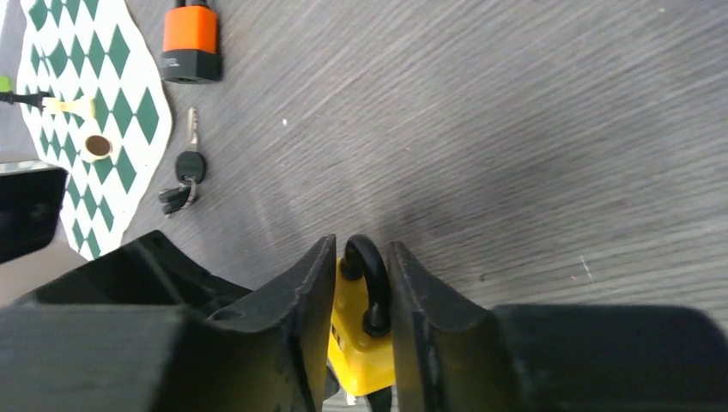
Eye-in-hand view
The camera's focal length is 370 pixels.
The orange padlock at pixel x=191, y=39 sits deeper in the scene than the black shackle at pixel x=370, y=279, by 8.9 centimetres.
Pixel x=379, y=131 sits deeper in the scene than pixel x=612, y=227, by 5.0 centimetres.
Pixel x=103, y=52 sits deeper in the scene than the yellow padlock at pixel x=364, y=342, by 20.7 centimetres.
Pixel x=88, y=300 sits deeper in the scene than pixel x=627, y=27, by 3.3 centimetres.
